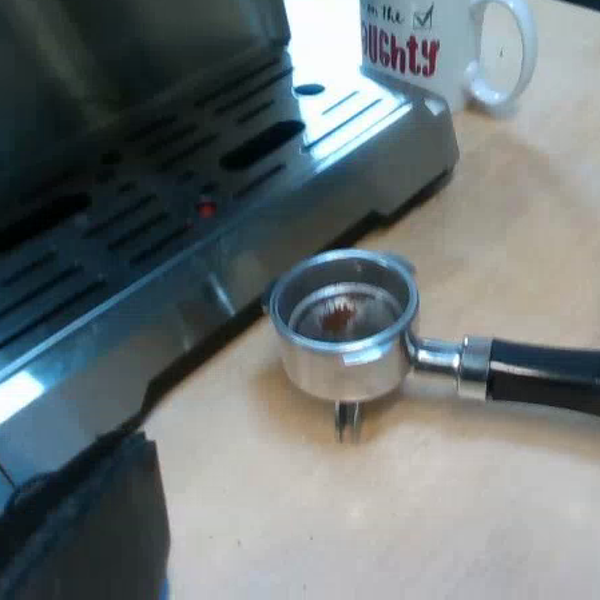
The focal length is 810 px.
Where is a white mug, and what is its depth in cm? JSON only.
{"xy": [425, 26], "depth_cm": 49.8}
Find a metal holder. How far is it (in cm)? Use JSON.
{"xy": [348, 322], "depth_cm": 33.9}
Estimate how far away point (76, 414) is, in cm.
31.7
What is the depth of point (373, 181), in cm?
42.2
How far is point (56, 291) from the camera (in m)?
0.338
